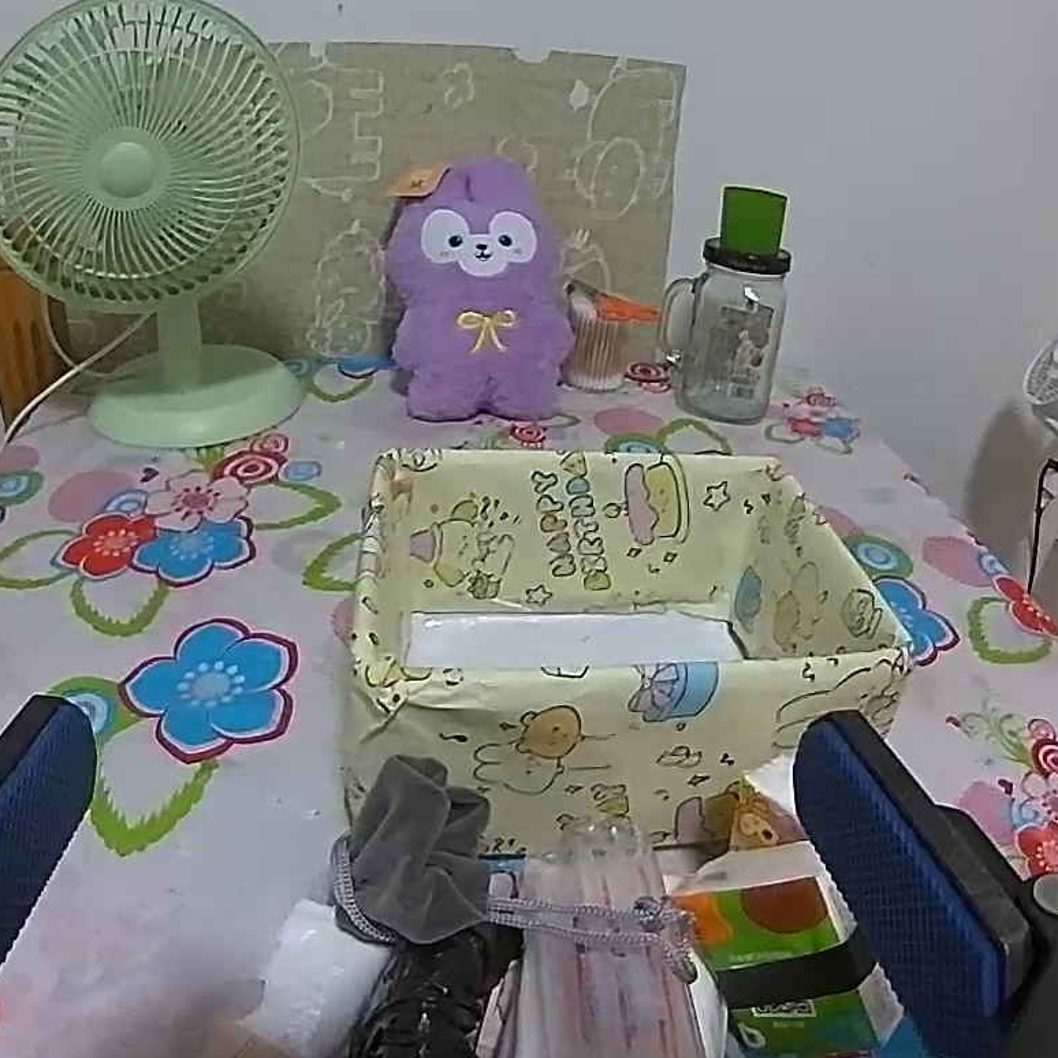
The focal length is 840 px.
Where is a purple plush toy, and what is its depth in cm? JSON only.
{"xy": [481, 338], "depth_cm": 62.8}
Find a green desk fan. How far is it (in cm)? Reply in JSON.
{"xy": [131, 140], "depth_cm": 45.4}
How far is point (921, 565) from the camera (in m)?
0.479
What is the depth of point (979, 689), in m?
0.372
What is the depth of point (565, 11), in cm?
64.1
